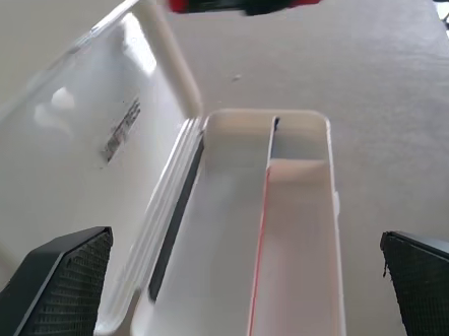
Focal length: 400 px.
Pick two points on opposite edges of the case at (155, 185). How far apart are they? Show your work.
Real span ≈ 15.4 cm
Opposite edges: (26, 89), (345, 326)
Span in pixels = √((345 - 26)² + (326 - 89)²) = 397 px
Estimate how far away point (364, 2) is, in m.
0.500
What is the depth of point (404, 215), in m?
0.217
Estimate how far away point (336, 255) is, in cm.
19.3
